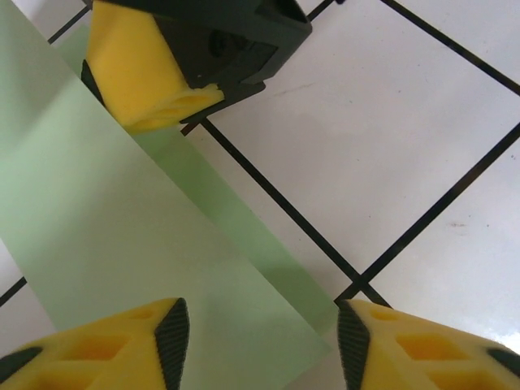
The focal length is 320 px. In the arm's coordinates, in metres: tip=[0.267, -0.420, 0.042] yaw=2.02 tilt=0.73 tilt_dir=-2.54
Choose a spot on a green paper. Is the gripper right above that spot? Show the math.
Green paper: pixel (106, 239)
Going straight down, the gripper lands at: (267, 310)
Gap right in the image ≈ -0.061 m
Gap up in the image ≈ 0.025 m
Image right, in the arm's axes = (cos(yaw), sin(yaw)) = (cos(2.02), sin(2.02)) = (-0.434, 0.901)
Image up, in the arm's axes = (-sin(yaw), cos(yaw)) = (-0.901, -0.434)
Move = gap right × image right + gap up × image up = -0.061 × (-0.434, 0.901) + 0.025 × (-0.901, -0.434) = (0.004, -0.066) m
Target = tip + move = (0.267, -0.420) + (0.004, -0.066) = (0.271, -0.486) m
Distance to move = √(0.004² + (-0.066)²) = 0.066 m
Lined up (within 0.02 m)? 0.066 ≥ 0.02, so no
